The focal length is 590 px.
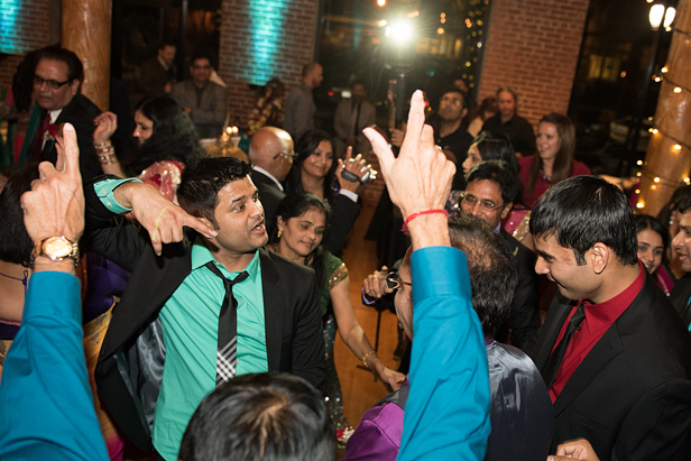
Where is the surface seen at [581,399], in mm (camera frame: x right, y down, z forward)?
(657, 471, 1585)

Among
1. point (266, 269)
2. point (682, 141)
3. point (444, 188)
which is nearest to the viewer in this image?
point (444, 188)

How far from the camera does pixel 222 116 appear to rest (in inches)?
263

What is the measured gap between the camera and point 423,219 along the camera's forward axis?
0.88 metres

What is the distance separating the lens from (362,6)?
8357mm

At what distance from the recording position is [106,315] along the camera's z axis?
2427mm

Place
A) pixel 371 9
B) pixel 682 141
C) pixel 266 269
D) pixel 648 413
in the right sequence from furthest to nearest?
pixel 371 9, pixel 682 141, pixel 266 269, pixel 648 413

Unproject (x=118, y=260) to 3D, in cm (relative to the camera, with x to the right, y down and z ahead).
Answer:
(-78, 11, 209)

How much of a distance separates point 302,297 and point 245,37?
6.67 m

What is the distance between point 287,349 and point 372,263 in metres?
3.97

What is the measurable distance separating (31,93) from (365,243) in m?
3.50

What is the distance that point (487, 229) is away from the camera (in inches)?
61.6

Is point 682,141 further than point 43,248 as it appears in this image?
Yes

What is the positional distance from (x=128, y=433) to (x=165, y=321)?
0.40m

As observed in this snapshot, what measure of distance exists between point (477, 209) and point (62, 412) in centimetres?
238

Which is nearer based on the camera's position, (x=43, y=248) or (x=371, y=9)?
(x=43, y=248)

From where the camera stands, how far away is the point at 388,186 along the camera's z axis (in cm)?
92

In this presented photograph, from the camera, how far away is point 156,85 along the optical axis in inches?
319

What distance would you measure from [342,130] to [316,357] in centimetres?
607

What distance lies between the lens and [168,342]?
2.06 metres

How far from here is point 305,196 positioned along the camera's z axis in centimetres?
272

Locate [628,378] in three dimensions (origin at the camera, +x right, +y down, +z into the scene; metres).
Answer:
(0.75, 0.39, 1.50)
